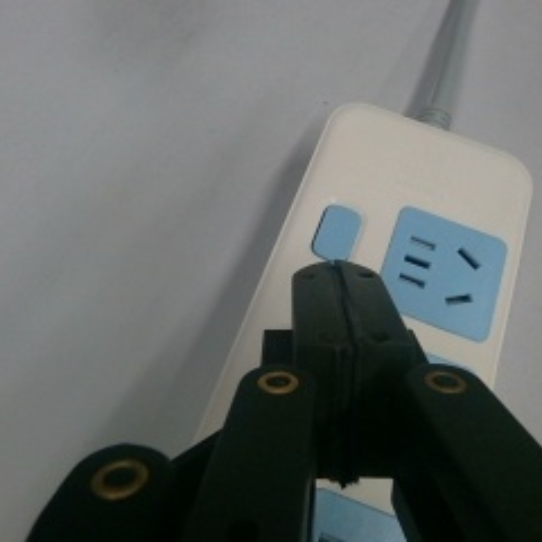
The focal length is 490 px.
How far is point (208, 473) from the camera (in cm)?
5.3
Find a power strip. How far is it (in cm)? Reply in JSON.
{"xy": [412, 208], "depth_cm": 15.1}
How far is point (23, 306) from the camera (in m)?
0.161
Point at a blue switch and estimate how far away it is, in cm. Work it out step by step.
Location: (337, 231)
Endpoints: (318, 226), (356, 240)
Apparent span = √((356 - 318)² + (240 - 226)²) = 40 px
True span ≈ 1.2 cm
Depth = focal length · true span / apparent span = 490 · 1.2 / 40 = 14.7 cm
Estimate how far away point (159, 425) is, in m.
0.151
